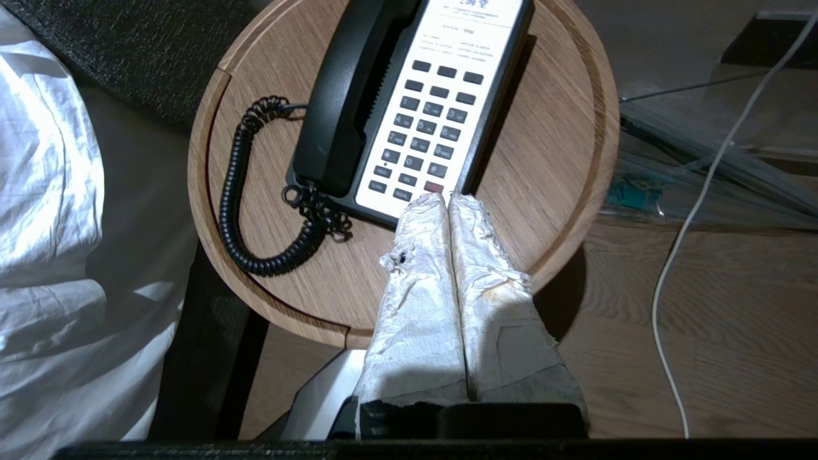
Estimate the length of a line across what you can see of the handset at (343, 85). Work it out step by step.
True size ≈ 4.6 cm
Opposite edges: (317, 76), (373, 97)
Apparent size = √((373 - 317)² + (97 - 76)²) = 60 px
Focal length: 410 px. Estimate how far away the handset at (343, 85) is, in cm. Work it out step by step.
Distance from the camera = focal length · true size / apparent size = 410 · 4.6 / 60 = 31.4 cm
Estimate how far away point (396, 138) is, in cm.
32.9
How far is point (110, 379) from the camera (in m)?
0.57
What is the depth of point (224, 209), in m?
0.38
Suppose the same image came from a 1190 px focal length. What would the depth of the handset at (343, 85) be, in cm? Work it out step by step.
Distance from the camera = focal length · true size / apparent size = 1190 · 4.6 / 60 = 91.2 cm
